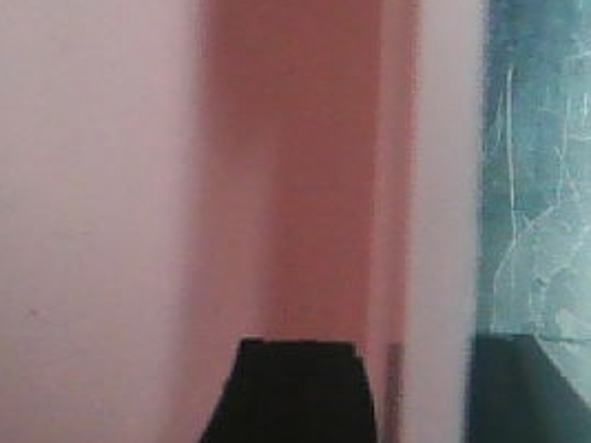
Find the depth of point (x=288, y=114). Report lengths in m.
0.199 metres.
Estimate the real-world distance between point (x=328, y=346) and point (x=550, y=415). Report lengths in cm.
2.5 centimetres.
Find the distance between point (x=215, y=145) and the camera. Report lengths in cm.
19.9 centimetres.
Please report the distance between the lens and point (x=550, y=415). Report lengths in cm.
9.4 centimetres.
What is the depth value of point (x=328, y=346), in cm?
11.0 centimetres.
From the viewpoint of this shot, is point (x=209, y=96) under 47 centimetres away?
Yes.
